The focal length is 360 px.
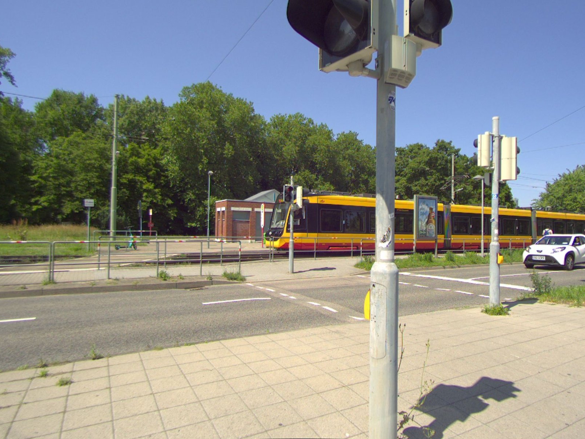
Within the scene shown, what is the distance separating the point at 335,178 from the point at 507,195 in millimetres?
34227

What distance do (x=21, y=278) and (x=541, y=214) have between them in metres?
36.2

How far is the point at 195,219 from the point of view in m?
51.5

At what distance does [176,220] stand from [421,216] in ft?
142

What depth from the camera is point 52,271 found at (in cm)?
1069

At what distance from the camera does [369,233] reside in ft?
6.66

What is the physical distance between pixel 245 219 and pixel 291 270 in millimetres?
17502

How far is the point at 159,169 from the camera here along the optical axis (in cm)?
4931

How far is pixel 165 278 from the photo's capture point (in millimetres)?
10170

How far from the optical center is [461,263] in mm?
15940

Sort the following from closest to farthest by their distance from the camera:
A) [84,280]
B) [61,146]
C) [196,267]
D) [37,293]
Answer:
1. [37,293]
2. [84,280]
3. [196,267]
4. [61,146]

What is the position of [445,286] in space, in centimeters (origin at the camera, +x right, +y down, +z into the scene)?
(411, 173, 954)

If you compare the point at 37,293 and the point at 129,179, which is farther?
the point at 129,179

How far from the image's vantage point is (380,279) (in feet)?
35.8

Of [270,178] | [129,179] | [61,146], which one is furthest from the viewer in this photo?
[270,178]

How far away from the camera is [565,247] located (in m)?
14.9

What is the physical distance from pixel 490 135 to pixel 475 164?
0.63 meters

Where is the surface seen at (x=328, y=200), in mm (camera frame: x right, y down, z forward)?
(2072, -1032, 20399)

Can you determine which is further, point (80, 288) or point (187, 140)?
point (187, 140)

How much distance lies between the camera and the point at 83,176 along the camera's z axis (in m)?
44.8

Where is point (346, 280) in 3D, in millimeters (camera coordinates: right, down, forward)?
(1649, 1774, 10943)

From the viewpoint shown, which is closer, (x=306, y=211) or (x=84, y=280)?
(x=84, y=280)

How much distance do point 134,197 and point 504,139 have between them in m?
48.7
